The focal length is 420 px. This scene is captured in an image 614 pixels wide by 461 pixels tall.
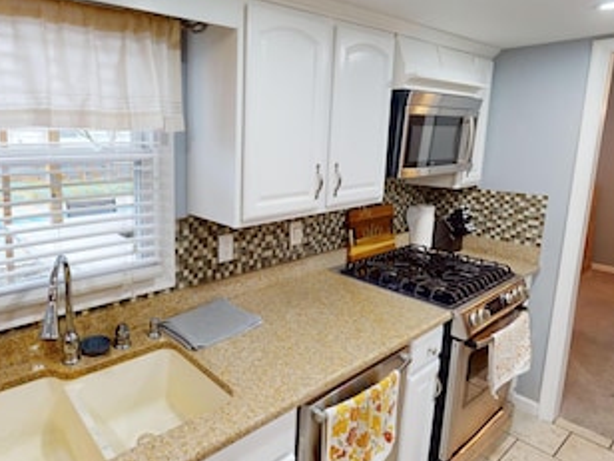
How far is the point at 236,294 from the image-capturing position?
1.81m

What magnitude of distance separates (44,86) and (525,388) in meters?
3.05

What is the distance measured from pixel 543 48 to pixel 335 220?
1.48 m

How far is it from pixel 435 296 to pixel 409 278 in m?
0.20

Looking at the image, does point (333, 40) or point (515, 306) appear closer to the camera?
point (333, 40)

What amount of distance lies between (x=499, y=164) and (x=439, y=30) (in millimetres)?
993

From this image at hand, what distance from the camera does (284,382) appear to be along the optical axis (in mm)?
1289

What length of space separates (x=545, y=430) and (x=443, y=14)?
7.48 feet

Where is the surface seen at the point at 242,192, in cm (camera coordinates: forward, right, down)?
(151, -26, -14)

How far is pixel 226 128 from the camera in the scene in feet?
4.81

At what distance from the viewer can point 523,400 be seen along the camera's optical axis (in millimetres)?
2983

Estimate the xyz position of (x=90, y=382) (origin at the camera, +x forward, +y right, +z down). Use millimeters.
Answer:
(1222, -688, 476)

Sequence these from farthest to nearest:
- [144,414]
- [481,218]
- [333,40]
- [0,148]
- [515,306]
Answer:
[481,218] > [515,306] > [333,40] > [144,414] > [0,148]

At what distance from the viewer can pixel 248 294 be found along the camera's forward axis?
6.08 ft

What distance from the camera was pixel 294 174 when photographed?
66.8 inches

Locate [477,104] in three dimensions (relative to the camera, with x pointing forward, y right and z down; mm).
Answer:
(2631, 869, -717)

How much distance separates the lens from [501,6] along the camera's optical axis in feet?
6.08

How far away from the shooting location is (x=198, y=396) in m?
1.33

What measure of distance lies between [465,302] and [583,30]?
1.42 meters

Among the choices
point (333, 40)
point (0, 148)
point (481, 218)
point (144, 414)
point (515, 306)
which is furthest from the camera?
point (481, 218)

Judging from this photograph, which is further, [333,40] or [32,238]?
[333,40]

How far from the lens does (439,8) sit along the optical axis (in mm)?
1846

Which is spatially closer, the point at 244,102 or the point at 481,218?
the point at 244,102
